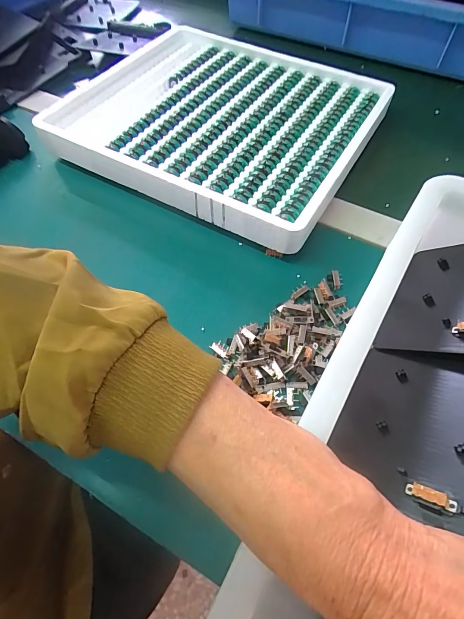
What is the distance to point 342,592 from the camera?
0.124m

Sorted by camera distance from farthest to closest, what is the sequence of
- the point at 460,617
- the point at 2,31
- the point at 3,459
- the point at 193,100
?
the point at 2,31, the point at 193,100, the point at 3,459, the point at 460,617

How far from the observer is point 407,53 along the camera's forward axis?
1.587 feet

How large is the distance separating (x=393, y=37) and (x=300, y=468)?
587 millimetres

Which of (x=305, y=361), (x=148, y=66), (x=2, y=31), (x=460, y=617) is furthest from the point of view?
(x=2, y=31)

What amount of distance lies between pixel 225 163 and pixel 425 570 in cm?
33.8

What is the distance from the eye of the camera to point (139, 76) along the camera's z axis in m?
0.434

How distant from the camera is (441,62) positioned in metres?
0.461

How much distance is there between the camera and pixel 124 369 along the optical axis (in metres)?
0.147

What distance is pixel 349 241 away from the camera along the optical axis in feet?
1.101

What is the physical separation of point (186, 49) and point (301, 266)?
384 mm

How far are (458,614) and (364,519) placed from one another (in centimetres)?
3.6

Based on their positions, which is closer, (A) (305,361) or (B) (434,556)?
(B) (434,556)

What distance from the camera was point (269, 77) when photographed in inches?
17.41

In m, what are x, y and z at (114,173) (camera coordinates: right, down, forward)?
(-0.122, -0.141, 0.357)

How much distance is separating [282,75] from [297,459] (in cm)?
47.1

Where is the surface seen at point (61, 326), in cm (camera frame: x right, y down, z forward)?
(-7.2, 0.7, 14.4)

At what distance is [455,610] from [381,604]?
0.023 metres

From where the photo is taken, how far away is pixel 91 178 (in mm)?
385

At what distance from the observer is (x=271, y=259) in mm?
328

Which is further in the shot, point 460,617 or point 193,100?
point 193,100

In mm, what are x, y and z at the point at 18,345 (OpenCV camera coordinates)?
(-95, 16, 153)

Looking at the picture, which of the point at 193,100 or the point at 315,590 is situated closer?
the point at 315,590
